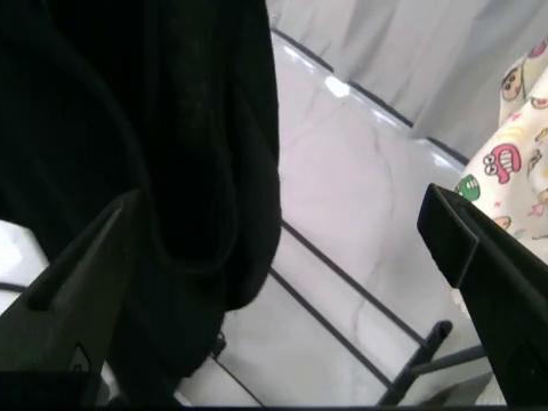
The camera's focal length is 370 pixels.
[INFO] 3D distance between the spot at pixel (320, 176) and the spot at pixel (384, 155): 0.28 m
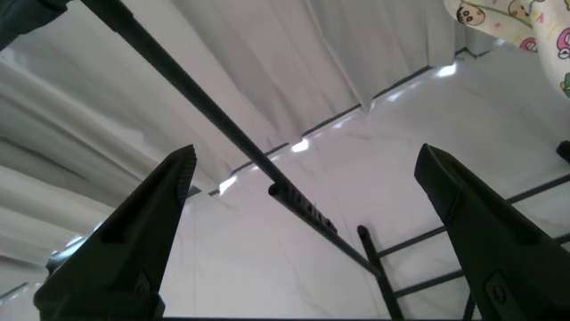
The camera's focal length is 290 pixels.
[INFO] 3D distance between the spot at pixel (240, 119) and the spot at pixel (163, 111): 0.35 m
